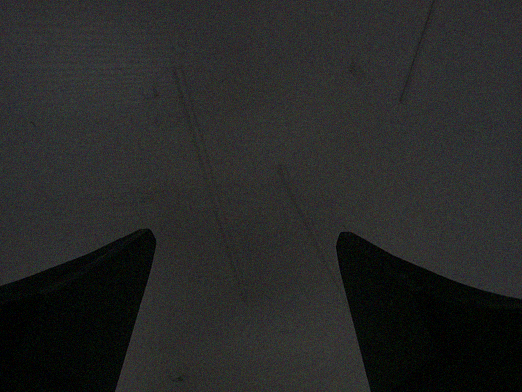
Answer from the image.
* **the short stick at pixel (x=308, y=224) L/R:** Right
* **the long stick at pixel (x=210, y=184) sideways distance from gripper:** 3.8 centimeters left
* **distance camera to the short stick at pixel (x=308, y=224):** 32.7 centimeters
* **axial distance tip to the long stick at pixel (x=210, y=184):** 11.4 centimeters
